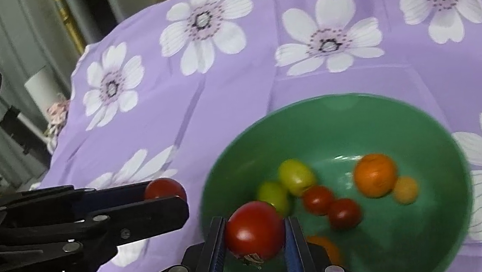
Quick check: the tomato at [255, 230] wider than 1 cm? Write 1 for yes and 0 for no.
1
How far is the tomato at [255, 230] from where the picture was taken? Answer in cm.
~10.6 cm
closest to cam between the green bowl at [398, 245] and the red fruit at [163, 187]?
The red fruit
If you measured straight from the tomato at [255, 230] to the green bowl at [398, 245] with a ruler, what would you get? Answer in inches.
~6.0 in
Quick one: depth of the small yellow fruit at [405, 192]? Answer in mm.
~201 mm
